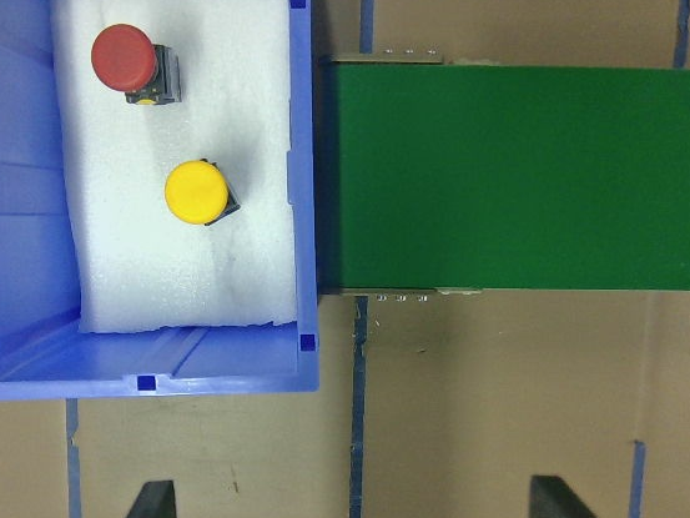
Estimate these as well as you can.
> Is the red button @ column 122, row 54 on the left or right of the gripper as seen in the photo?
Left.
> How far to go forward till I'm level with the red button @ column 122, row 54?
Around 20.1 centimetres.
